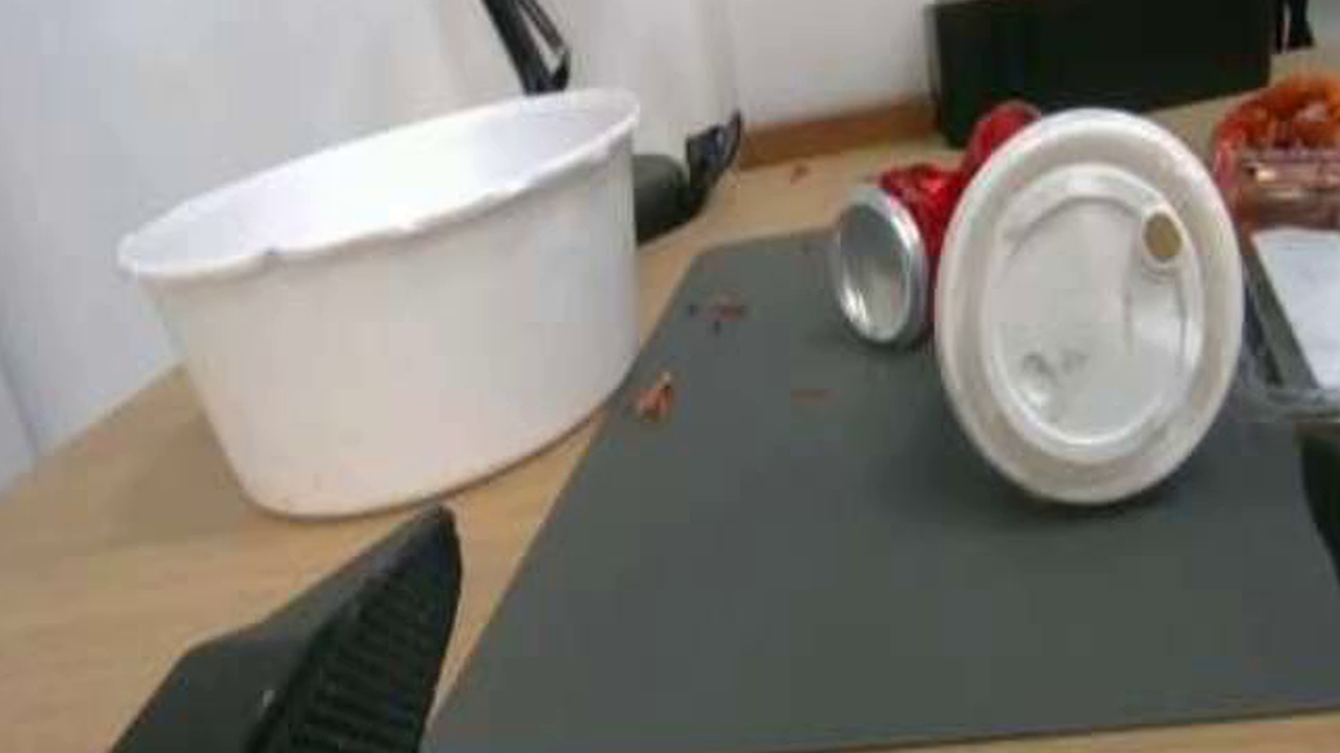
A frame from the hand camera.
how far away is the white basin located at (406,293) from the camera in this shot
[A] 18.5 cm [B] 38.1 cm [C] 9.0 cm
B
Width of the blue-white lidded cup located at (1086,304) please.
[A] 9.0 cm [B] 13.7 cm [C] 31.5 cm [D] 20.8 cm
A
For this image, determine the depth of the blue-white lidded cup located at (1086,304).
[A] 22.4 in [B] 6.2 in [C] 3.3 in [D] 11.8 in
D
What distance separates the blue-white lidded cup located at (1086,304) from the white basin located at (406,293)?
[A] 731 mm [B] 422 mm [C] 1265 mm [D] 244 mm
D
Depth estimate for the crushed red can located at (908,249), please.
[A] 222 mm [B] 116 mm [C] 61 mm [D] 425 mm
D
